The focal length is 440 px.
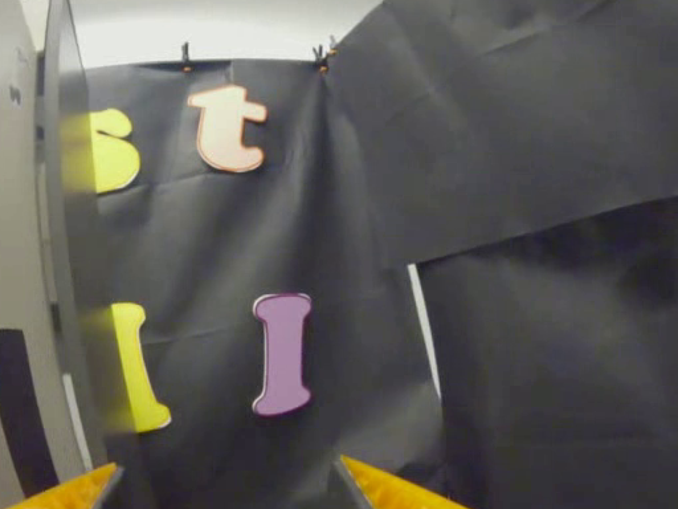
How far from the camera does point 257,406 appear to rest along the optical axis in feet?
2.783

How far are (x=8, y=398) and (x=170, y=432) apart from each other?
78.2 centimetres

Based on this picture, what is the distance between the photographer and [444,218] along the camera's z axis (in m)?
0.828

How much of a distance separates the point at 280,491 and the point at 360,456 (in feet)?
0.701

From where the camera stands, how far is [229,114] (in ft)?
3.283

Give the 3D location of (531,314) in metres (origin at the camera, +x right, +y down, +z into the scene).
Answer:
(0.352, 0.107, 0.695)

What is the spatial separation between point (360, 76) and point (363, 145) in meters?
0.202

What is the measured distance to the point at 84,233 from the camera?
0.409m

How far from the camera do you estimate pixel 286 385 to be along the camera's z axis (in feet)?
2.899

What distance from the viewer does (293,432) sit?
86.8 cm

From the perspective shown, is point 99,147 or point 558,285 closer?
point 558,285

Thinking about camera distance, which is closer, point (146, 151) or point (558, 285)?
point (558, 285)

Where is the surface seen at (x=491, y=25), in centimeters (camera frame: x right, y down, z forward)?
(31.4, -46.4, 62.7)

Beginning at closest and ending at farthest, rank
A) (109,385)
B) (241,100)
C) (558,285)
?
(109,385)
(558,285)
(241,100)

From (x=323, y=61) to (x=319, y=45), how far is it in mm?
84

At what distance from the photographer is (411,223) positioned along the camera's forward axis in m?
0.909

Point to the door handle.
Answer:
[9,396]

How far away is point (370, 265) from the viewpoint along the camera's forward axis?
1.008 m
